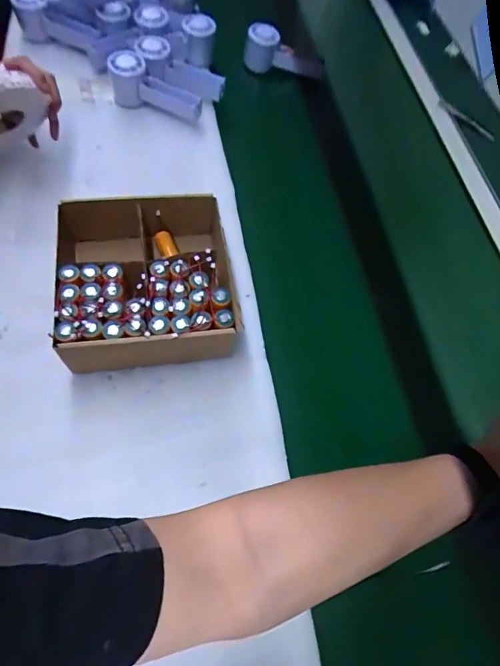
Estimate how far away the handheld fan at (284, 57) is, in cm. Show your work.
Opposite edges: (243, 58), (323, 65)
Real size ≈ 15.0 cm
Size in pixels = √((323 - 243)² + (65 - 58)²) = 80 px
Focal length ≈ 410 px
Depth = focal length × real size / size in pixels = 410 × 15.0 / 80 = 76.9 cm
